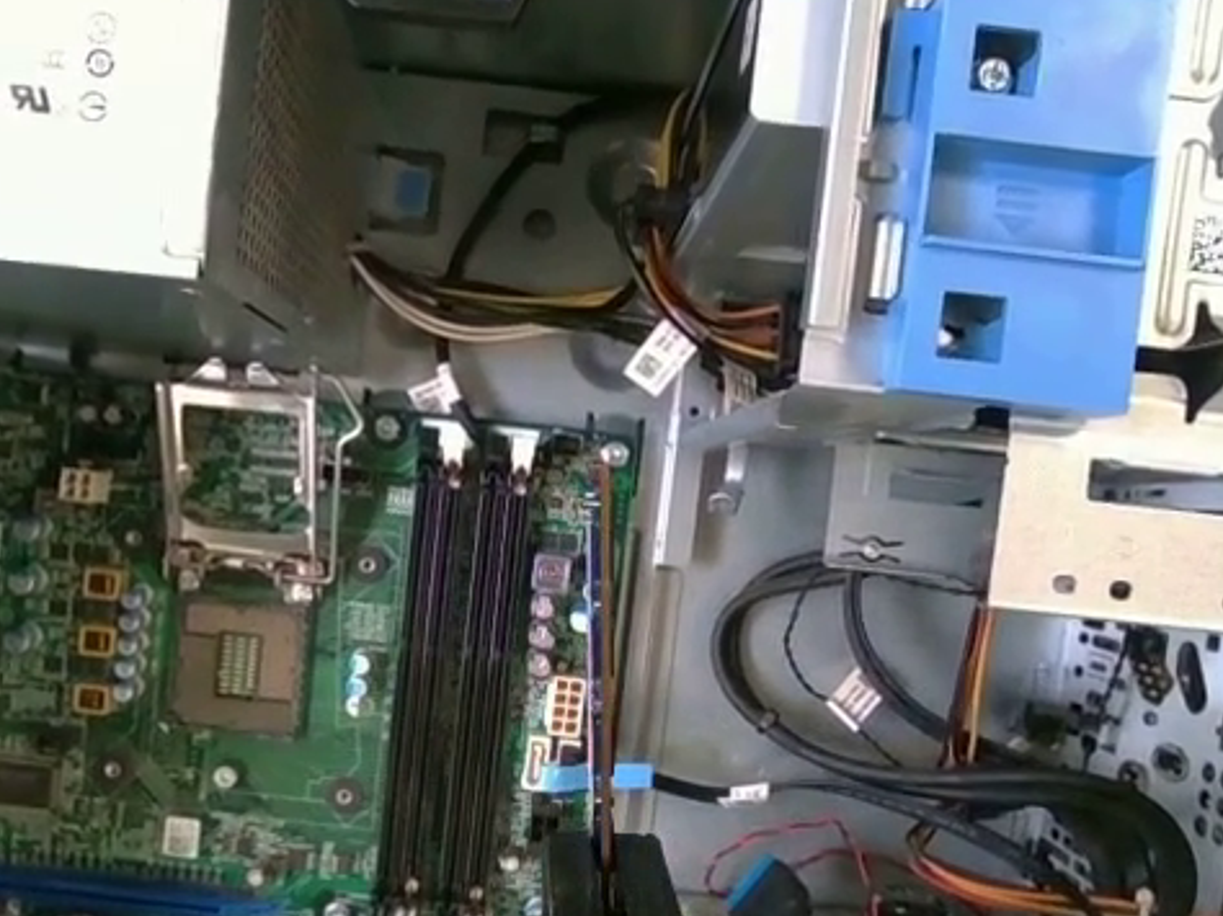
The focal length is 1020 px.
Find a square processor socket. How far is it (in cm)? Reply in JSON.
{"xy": [241, 648], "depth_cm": 32.5}
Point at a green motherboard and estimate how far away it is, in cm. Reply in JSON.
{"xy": [156, 731], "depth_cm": 32.8}
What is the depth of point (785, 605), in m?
0.340
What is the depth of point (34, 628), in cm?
32.5
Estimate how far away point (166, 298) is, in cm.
20.4
